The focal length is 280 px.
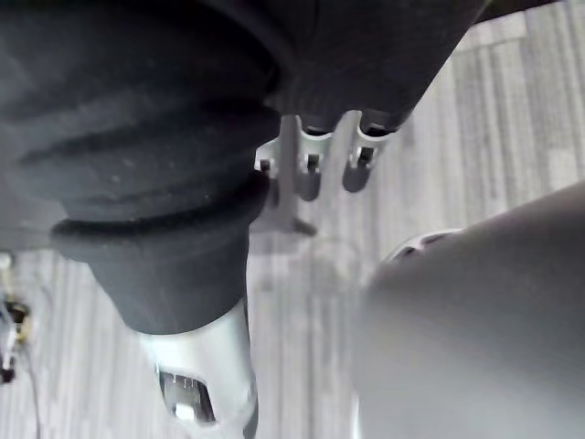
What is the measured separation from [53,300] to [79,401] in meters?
0.388

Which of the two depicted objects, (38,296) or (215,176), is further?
(38,296)

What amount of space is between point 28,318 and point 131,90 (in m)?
1.504

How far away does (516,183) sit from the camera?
54.1 centimetres

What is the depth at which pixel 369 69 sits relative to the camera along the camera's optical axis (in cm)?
6.5

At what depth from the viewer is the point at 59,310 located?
3.359 ft

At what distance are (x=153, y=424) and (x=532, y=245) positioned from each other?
975mm

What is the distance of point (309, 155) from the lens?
0.439ft

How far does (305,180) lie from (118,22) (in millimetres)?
140

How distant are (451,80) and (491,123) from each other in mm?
134

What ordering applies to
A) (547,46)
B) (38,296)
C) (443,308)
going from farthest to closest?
1. (38,296)
2. (547,46)
3. (443,308)

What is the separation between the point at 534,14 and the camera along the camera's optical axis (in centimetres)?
56.0

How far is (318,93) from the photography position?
0.235 ft

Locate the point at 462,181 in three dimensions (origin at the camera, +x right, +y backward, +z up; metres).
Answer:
(0.367, -0.578, 0.100)

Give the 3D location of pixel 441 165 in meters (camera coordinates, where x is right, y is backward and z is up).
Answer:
(0.334, -0.599, 0.139)

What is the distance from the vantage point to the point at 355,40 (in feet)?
0.180

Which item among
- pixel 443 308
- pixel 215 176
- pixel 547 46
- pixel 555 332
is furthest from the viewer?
pixel 547 46

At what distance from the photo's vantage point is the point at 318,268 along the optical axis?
663 millimetres

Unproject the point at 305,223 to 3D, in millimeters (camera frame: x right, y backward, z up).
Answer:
(50, -695, 16)

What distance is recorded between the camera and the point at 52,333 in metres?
1.017

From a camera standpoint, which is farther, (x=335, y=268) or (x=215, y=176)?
(x=335, y=268)

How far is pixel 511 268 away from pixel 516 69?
68.0cm

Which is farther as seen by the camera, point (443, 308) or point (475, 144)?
point (475, 144)
